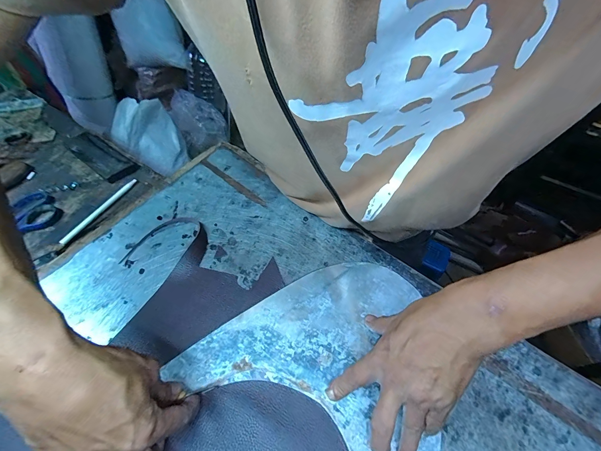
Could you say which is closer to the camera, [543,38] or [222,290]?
[543,38]

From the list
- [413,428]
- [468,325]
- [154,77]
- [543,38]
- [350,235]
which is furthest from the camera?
[154,77]

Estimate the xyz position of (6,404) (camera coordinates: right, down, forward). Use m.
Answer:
(-0.172, 0.105, 0.171)

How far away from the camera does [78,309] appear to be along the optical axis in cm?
35.1

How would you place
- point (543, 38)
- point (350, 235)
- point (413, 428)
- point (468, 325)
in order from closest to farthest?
point (543, 38) < point (468, 325) < point (413, 428) < point (350, 235)

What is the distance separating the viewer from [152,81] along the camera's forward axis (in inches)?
63.90

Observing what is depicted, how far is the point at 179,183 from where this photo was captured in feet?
1.50

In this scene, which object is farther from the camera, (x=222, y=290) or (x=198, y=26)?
(x=222, y=290)

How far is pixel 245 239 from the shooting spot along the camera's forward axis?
41.5 centimetres

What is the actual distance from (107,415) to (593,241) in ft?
1.18

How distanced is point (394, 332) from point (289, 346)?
12.7 cm

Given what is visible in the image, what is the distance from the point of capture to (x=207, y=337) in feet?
1.10

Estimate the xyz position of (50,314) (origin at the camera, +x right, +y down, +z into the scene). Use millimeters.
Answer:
(-159, 56, 187)

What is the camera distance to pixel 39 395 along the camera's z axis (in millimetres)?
173

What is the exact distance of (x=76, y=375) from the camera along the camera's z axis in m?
0.18

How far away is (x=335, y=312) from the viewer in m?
0.36

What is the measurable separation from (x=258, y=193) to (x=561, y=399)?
17.56 inches

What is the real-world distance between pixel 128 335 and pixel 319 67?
344 mm

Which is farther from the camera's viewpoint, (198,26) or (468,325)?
(468,325)

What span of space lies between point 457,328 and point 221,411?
240 millimetres

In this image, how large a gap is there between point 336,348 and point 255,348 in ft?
0.30

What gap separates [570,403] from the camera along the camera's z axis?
1.034 ft

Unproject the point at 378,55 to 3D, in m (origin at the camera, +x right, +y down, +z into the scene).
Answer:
(0.045, -0.098, 0.169)
